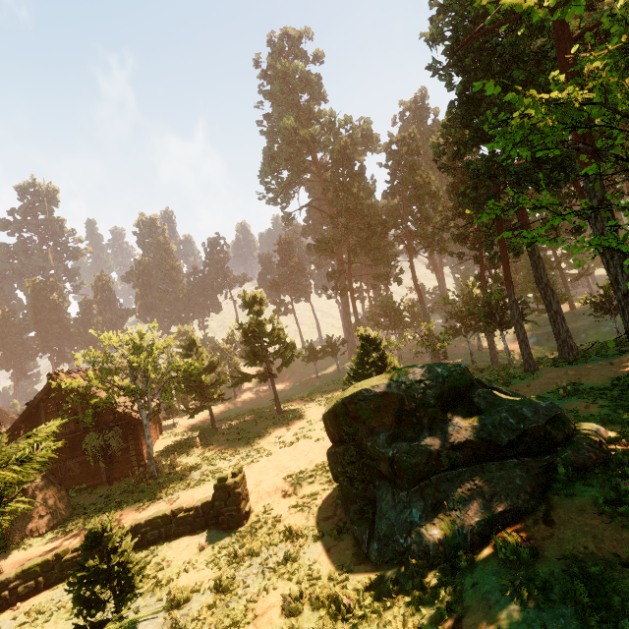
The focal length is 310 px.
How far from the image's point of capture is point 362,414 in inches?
401

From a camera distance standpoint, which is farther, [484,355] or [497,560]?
[484,355]

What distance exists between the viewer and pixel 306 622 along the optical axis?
789cm

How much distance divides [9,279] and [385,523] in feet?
350

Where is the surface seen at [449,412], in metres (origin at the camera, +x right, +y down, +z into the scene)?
(4.00, 2.90, 9.32)

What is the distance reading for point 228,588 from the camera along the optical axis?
9641 mm

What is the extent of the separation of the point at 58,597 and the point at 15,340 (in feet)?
261

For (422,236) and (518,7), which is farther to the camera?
(422,236)

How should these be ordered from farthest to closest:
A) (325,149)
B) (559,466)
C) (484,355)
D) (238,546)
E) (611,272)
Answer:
1. (325,149)
2. (484,355)
3. (611,272)
4. (238,546)
5. (559,466)

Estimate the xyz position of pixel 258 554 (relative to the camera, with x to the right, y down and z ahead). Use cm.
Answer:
(-193, 833, 1091)

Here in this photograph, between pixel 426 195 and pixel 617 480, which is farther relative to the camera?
pixel 426 195

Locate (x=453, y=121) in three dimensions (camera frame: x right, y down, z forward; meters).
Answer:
(10.81, -15.02, 24.45)

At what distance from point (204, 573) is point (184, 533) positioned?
3.02 m

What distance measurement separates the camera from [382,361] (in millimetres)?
15438

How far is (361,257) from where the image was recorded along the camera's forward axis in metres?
55.3

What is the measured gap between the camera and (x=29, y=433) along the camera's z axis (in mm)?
4117

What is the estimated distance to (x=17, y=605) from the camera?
1105 cm

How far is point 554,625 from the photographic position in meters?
5.19

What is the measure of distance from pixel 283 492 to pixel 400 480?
8.87 meters

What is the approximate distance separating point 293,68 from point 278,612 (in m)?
57.1

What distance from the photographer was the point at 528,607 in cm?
560

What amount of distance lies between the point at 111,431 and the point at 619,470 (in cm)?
2632

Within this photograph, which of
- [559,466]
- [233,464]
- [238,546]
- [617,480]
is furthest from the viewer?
[233,464]
